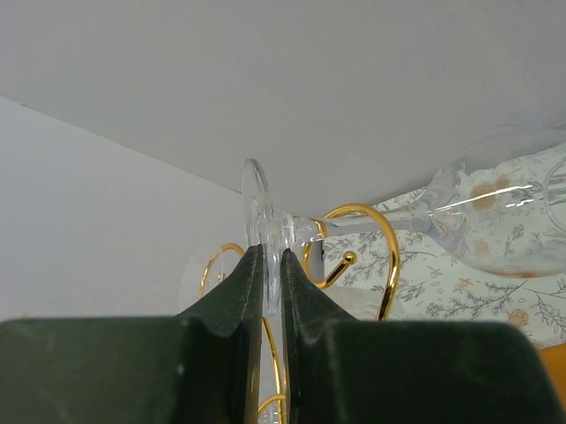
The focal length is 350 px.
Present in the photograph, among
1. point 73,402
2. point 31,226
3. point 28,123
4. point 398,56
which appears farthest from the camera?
point 28,123

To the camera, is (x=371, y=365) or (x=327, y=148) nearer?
(x=371, y=365)

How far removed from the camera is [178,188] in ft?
1.63

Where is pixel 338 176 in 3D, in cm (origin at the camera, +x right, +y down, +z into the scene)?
(9.3, -5.8, 51.8)

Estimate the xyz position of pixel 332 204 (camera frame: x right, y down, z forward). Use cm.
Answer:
(9.6, -1.8, 59.7)

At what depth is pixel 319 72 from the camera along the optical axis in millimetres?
352

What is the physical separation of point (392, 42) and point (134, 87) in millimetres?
268

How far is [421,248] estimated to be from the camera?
0.49 meters

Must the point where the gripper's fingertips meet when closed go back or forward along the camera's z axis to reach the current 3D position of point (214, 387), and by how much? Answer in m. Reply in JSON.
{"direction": "back", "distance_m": 0.097}

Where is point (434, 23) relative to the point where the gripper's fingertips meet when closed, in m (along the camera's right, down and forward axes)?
(0.140, -0.186, 0.151)

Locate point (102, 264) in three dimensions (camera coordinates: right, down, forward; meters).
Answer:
(-0.202, 0.057, 0.400)

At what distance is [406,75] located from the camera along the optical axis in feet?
1.15

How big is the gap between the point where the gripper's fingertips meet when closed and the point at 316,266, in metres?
0.49

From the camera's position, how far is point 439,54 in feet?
1.07

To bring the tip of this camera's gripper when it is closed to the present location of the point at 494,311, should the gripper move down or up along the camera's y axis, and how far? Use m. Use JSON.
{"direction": "down", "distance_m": 0.092}

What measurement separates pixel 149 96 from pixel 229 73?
0.10m

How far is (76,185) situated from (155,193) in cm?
9.6

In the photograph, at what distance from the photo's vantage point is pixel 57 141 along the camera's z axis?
406 millimetres

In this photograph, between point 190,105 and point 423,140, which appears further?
point 423,140

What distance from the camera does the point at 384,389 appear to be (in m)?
0.03

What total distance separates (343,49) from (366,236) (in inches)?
12.57

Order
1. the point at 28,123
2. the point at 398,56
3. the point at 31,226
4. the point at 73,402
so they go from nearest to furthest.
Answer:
the point at 73,402 → the point at 398,56 → the point at 31,226 → the point at 28,123

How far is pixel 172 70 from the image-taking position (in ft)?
1.16

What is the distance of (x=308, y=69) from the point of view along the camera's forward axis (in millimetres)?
349

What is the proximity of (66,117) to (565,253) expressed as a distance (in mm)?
579

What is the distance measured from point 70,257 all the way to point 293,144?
0.970 ft

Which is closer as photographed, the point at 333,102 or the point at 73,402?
the point at 73,402
